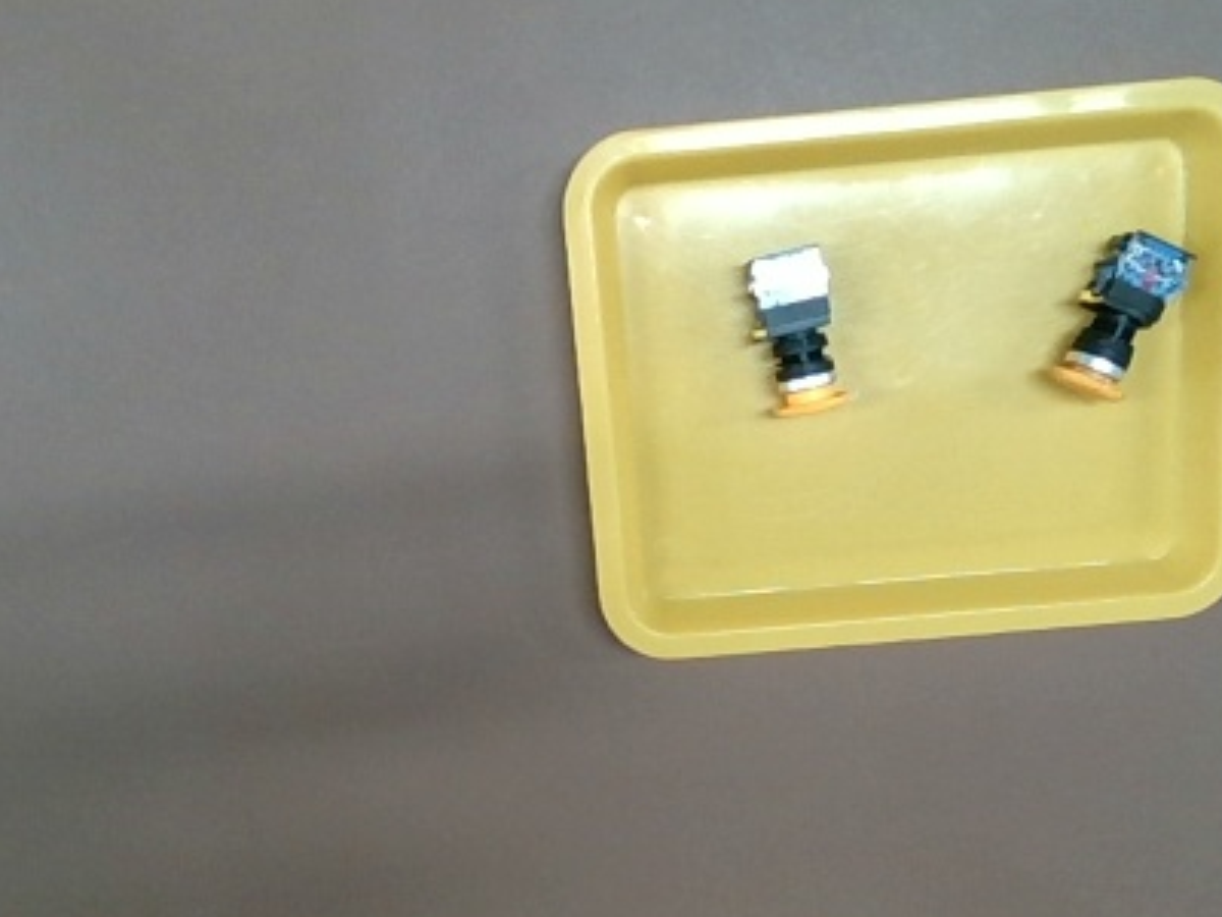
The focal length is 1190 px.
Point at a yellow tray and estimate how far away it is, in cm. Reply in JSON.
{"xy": [973, 499], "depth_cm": 62.3}
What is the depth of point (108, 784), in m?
0.67
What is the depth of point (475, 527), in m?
0.63
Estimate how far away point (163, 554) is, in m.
0.64
